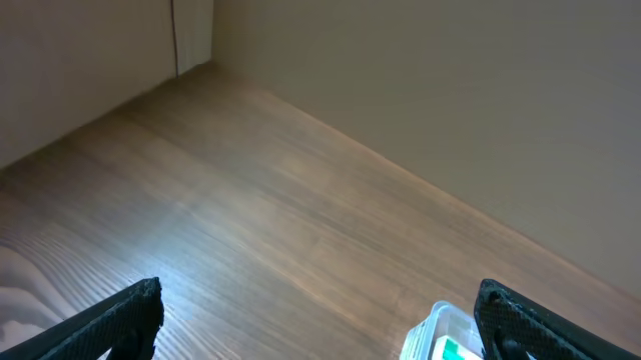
Checking: how far is point x=145, y=127 from my camera right now? In meters, please.
0.623
Who's farther from the camera here, the beige wall at x=451, y=100 or the container at x=433, y=335?
beige wall
Could you figure out which of point x=54, y=230 and point x=385, y=165 is farther away?
point x=385, y=165
What is the depth value of point x=140, y=301? In meters, please.
0.084
What's the depth of point x=27, y=33 in this frame? In meters, please.
0.443
Can you tell how far point x=457, y=281 is from the camera? In meters, please.
0.586
Compute the norm of the vector from the container at x=433, y=335 to point x=27, y=33. In meters, please.
0.683
